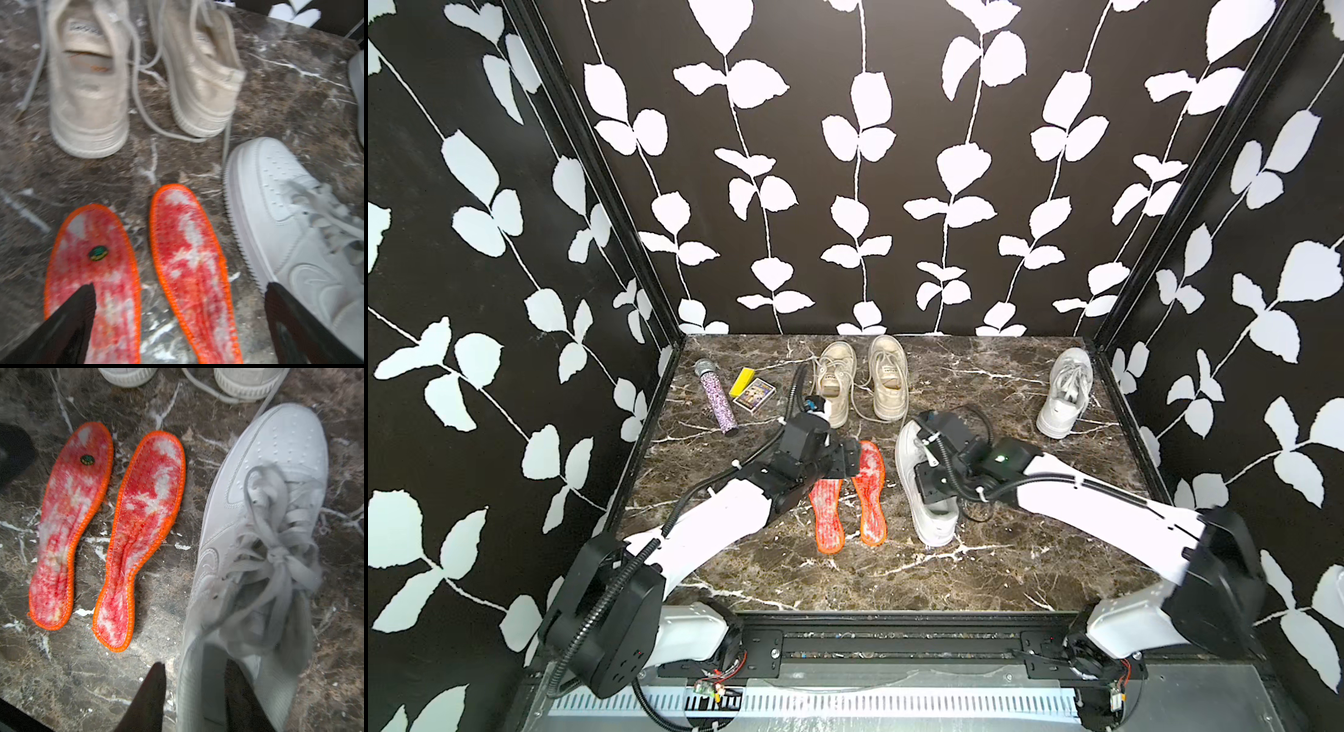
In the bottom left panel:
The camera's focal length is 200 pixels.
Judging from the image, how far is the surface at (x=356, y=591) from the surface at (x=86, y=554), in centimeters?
The vector from the surface at (x=356, y=591) to the surface at (x=86, y=554) has a length of 29.9 centimeters.
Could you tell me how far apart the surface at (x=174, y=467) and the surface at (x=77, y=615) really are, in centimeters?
As the crow flies, the surface at (x=174, y=467) to the surface at (x=77, y=615) is 19.7 centimeters.
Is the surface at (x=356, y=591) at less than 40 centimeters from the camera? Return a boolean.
true
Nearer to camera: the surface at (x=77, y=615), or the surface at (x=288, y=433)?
Weighing the surface at (x=77, y=615) against the surface at (x=288, y=433) for camera distance, the nearer is the surface at (x=288, y=433).
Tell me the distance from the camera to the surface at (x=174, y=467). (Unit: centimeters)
From the viewpoint of this photo, the surface at (x=174, y=467) is 23.3 centimeters away.
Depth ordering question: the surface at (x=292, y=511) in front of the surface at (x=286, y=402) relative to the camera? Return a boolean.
true
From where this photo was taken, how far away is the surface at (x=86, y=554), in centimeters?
In this image, the depth of the surface at (x=86, y=554) is roughly 25.3 centimeters.
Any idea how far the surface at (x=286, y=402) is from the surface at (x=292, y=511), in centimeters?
Measured point to point, the surface at (x=286, y=402) and the surface at (x=292, y=511) are 15.8 centimeters apart.
